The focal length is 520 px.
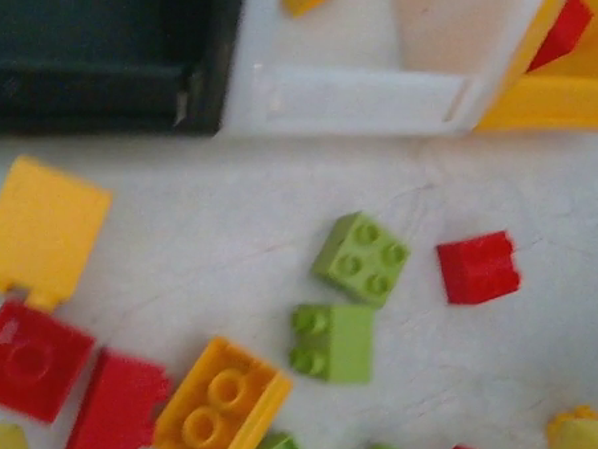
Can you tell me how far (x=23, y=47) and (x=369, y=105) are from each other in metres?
0.134

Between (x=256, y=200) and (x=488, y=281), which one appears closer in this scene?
(x=256, y=200)

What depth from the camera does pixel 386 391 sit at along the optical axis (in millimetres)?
245

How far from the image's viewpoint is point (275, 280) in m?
0.228

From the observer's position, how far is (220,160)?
0.225 meters

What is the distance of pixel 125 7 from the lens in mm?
213

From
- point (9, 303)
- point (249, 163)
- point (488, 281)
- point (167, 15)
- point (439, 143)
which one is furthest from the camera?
point (439, 143)

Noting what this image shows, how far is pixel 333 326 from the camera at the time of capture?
20.3 centimetres

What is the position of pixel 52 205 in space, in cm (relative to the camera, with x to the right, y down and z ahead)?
(-7.9, -0.6, 16.5)

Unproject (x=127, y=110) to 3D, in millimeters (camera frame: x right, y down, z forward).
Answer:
(-58, -38, 177)

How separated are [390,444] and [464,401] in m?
0.049

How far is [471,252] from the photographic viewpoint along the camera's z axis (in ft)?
0.829

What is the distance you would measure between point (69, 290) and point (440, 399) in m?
0.185

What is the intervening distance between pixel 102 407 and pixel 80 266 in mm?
46

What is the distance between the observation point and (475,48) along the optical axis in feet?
0.750

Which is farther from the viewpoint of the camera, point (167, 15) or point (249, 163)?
point (249, 163)

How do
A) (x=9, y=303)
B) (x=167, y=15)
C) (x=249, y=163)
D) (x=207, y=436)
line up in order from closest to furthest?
(x=9, y=303) < (x=207, y=436) < (x=167, y=15) < (x=249, y=163)

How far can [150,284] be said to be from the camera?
20.5 cm

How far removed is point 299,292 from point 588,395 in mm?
196

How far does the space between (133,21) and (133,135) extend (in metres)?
0.058

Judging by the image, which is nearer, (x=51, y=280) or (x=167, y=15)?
(x=51, y=280)

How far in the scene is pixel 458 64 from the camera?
23.7 centimetres

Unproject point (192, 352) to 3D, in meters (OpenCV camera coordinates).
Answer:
(-0.043, 0.053, 0.209)
